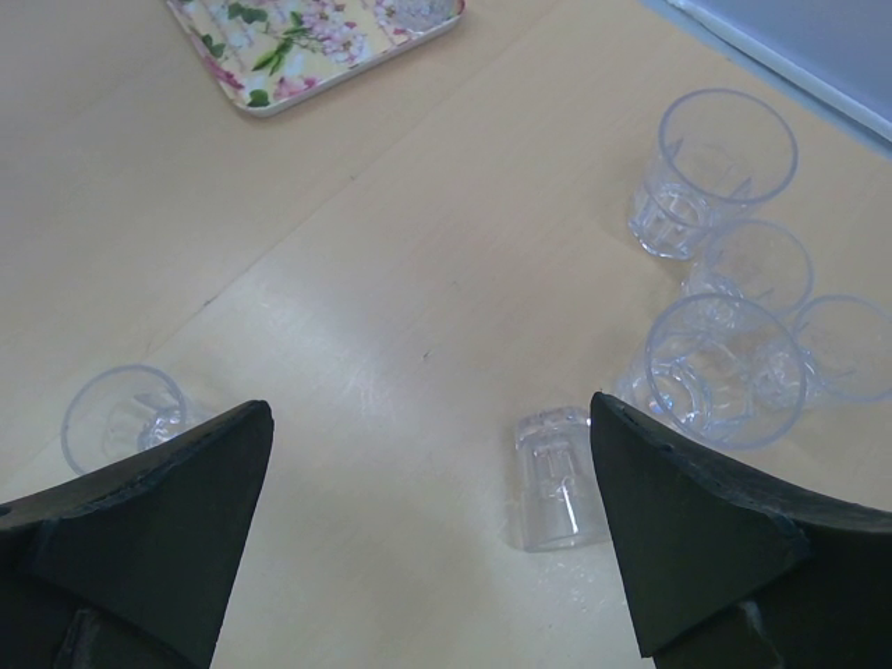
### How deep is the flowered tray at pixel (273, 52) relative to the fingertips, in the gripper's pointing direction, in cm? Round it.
39

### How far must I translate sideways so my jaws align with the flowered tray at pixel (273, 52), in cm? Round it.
14 to the left

